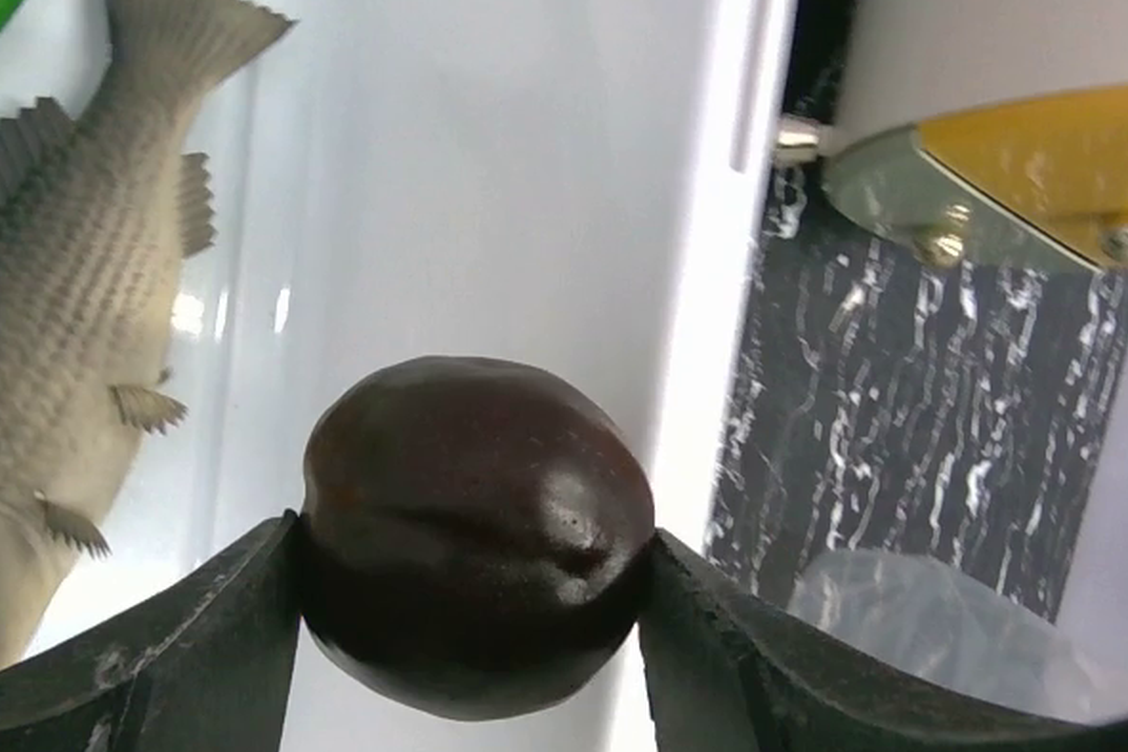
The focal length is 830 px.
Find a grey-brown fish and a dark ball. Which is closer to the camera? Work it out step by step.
Grey-brown fish: at (8, 273), depth ≈ 19.9 cm
Dark ball: at (474, 478), depth ≈ 11.8 cm
Compare the depths: 11.8 < 19.9
Answer: dark ball
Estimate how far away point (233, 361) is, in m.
0.261
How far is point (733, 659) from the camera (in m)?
0.088
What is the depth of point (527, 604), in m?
0.117
